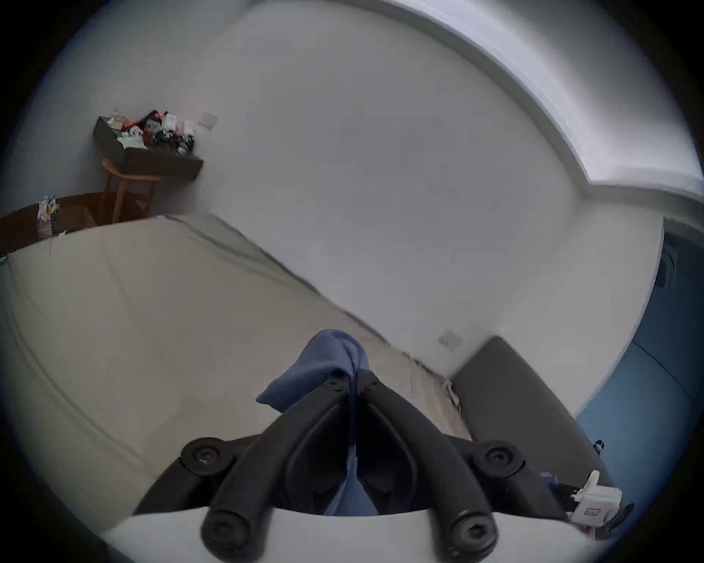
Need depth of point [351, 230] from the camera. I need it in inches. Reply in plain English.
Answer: Estimated at 43.0 inches.
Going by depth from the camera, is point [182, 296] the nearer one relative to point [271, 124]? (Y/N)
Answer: Y.
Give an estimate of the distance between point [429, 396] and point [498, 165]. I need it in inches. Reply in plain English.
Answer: They're about 55.2 inches apart.
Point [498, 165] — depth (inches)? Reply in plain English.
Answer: Estimated at 35.7 inches.
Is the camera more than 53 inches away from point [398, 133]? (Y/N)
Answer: N.
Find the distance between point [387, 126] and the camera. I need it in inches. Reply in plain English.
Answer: The depth is 35.5 inches.
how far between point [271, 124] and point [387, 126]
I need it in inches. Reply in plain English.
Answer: Roughly 25.9 inches in a straight line.
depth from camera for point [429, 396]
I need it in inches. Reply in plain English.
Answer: About 39.0 inches from the camera.
